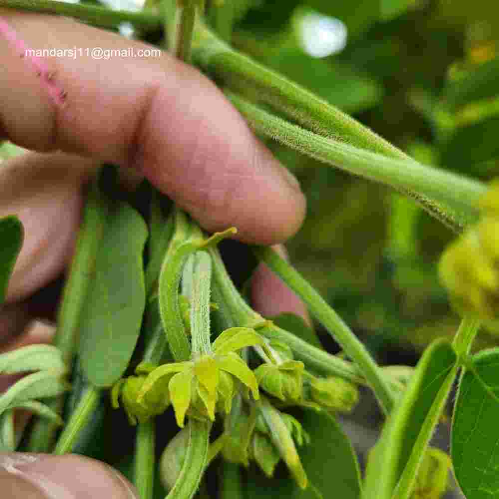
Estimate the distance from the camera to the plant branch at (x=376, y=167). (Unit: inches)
That's 5.4in.
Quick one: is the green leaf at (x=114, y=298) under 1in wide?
Yes
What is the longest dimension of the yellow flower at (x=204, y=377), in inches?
Roughly 0.8in at its longest.
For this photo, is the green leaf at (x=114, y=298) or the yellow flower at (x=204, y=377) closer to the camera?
The yellow flower sits closer.
